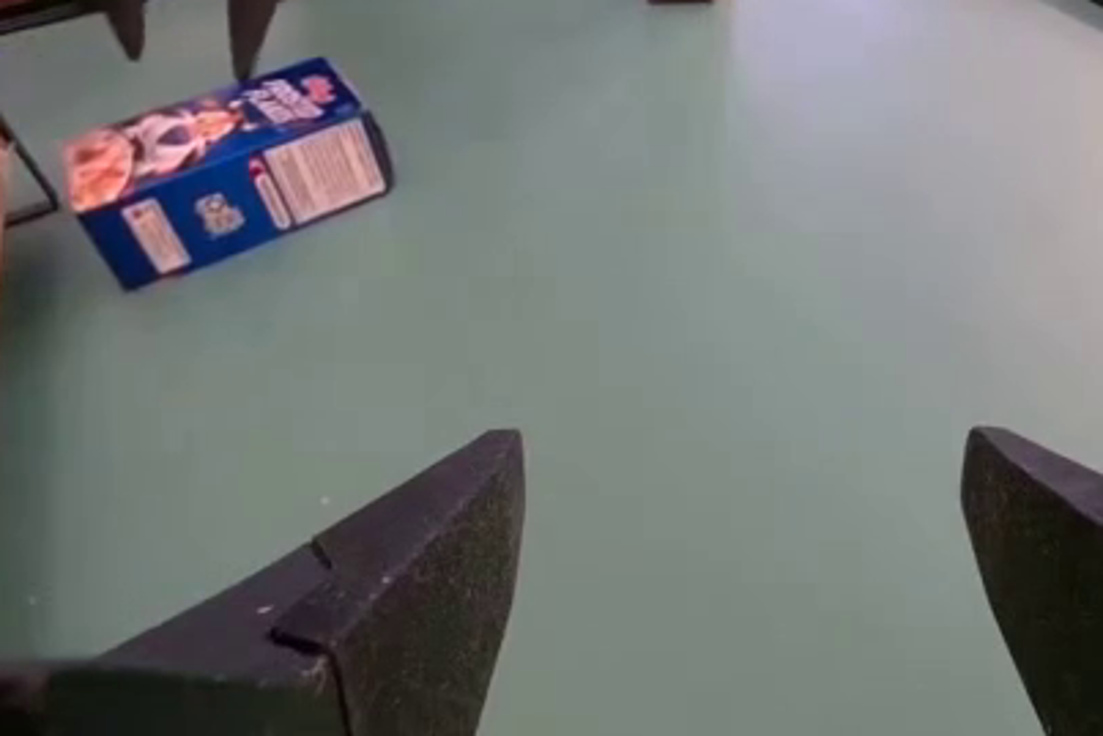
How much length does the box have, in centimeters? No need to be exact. 12
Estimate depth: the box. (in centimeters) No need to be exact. 37
